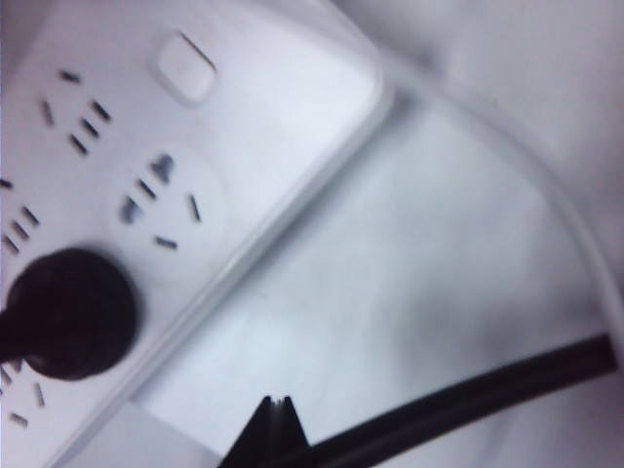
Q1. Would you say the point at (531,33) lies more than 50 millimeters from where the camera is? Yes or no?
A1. Yes.

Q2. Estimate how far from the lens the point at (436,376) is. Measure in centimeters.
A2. From the viewpoint of this photo, the point at (436,376) is 14.1 centimeters away.

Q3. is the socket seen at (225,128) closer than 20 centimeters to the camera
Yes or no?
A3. Yes.

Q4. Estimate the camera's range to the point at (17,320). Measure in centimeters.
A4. The camera sees the point at (17,320) at a depth of 12.0 centimeters.

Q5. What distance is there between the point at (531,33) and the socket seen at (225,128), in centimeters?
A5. The socket seen at (225,128) lies at a distance from the point at (531,33) of about 8.9 centimeters.

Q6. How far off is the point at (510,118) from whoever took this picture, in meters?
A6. Relative to the camera, the point at (510,118) sits at a depth of 0.127 meters.

